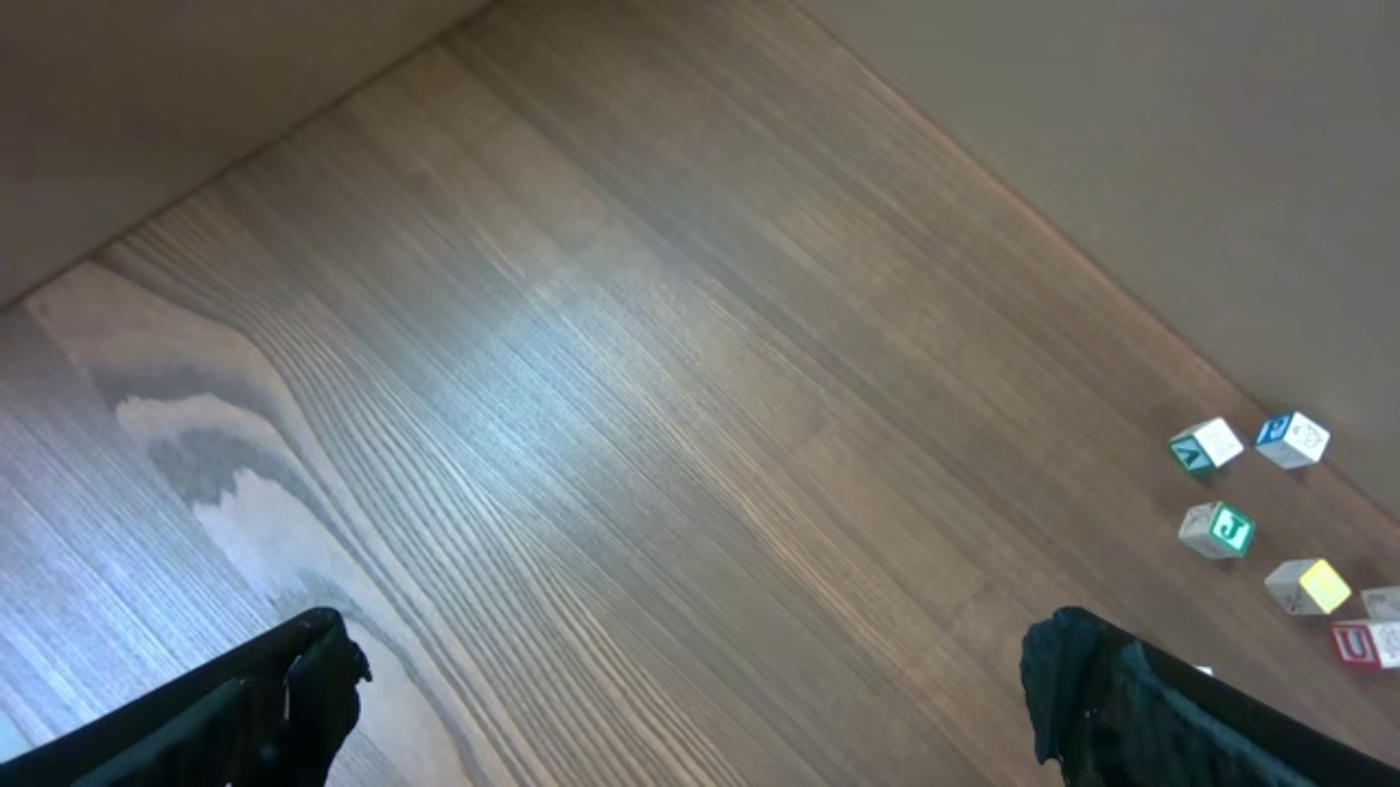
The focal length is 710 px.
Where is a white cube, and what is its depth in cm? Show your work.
Pixel: (1291, 440)
Opposite edges: (1277, 464), (1308, 419)
Size in pixels = sqrt((1308 - 1277)^2 + (464 - 419)^2) = 55 px
Physical size: about 4.1 cm
Distance = focal length * physical size / size in pixels = 710 * 4.1 / 55 = 52.9 cm
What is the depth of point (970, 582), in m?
0.52
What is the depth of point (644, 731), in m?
0.47
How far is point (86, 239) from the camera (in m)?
0.52
